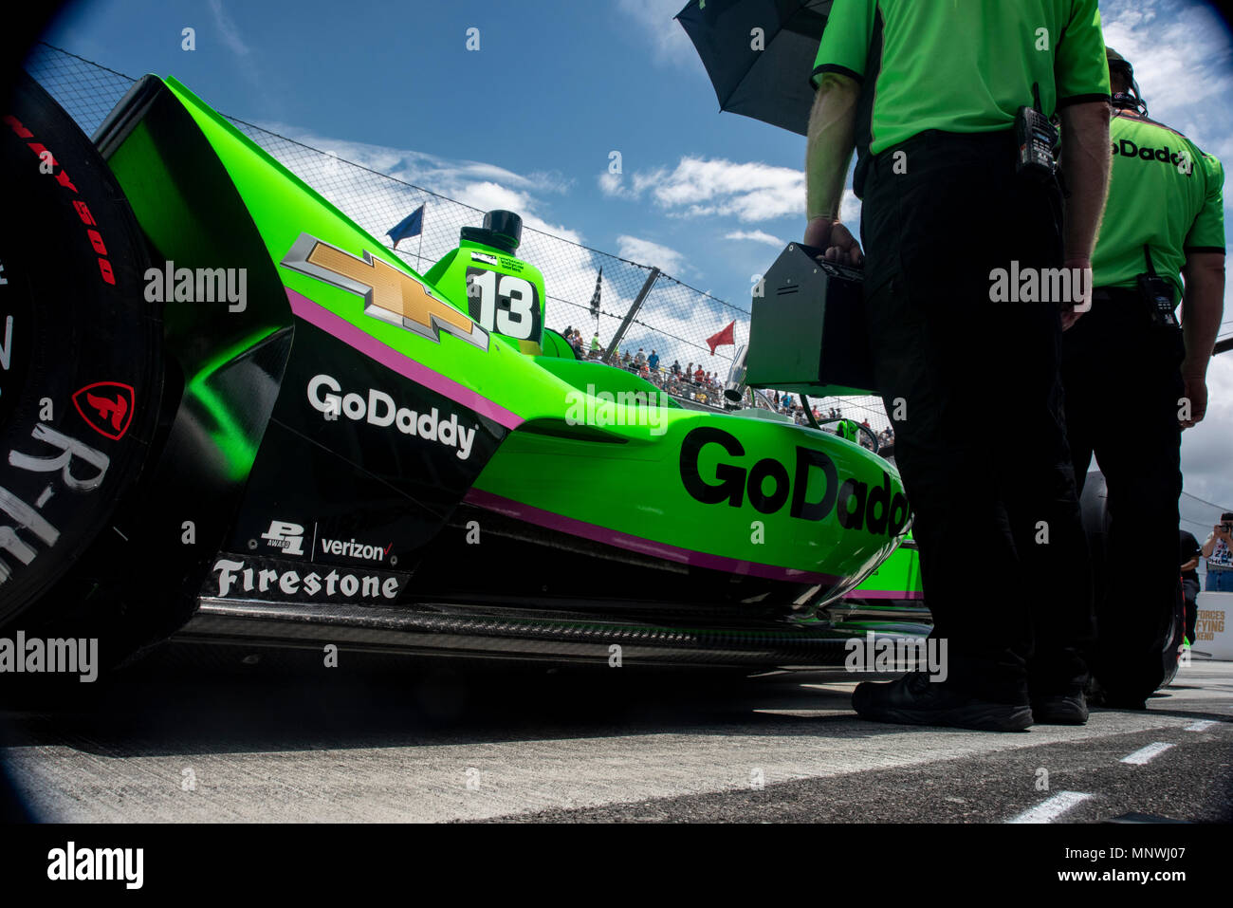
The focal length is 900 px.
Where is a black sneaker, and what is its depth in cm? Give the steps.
Location: (936, 706)
Edge pixels: (852, 694), (1031, 719)
Apparent size = √((1031 − 852)² + (719 − 694)²) = 181 px
True size ≈ 32.8 cm
Depth = focal length × true size ÷ apparent size = 900 × 32.8 ÷ 181 = 163.1 cm
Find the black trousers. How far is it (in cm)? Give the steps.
Location: (979, 409)
Edge pixels: (935, 132), (1023, 694)
Apparent size = √((1023 − 935)² + (694 − 132)²) = 569 px
True size ≈ 103.2 cm
Depth = focal length × true size ÷ apparent size = 900 × 103.2 ÷ 569 = 163.2 cm
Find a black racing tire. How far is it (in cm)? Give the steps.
Location: (1097, 566)
Edge pixels: (1085, 480), (1176, 673)
Apparent size = √((1176 − 1085)² + (673 − 480)²) = 213 px
True size ≈ 58.4 cm
Depth = focal length × true size ÷ apparent size = 900 × 58.4 ÷ 213 = 246.8 cm
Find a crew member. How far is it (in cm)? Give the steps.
Location: (1146, 375)
Edge pixels: (1126, 706), (1131, 69)
Apparent size = √((1131 − 1126)² + (706 − 69)²) = 637 px
True size ≈ 154.4 cm
Depth = focal length × true size ÷ apparent size = 900 × 154.4 ÷ 637 = 218.1 cm
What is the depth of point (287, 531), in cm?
130.9
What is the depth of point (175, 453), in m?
1.23
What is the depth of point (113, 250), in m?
1.13
